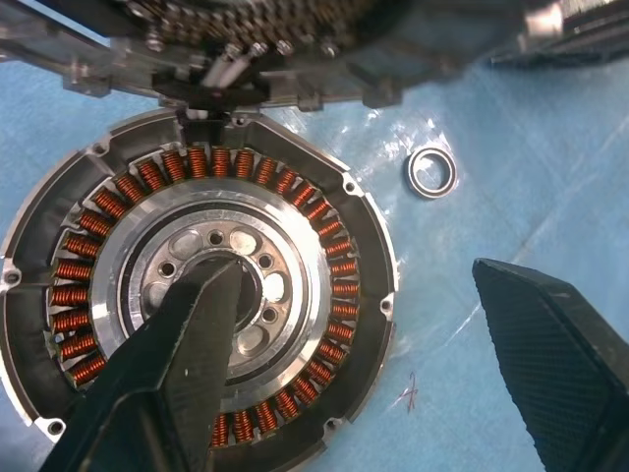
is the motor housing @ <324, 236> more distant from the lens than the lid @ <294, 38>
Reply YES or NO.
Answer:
YES.
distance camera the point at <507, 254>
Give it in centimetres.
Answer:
16.8 centimetres.
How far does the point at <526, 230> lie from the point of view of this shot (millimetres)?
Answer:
172 millimetres.
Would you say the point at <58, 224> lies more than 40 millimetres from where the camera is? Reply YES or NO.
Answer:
YES.
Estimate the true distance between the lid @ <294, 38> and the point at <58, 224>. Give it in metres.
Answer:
0.078 metres.
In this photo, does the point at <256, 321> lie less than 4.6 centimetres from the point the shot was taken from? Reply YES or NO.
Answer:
NO.
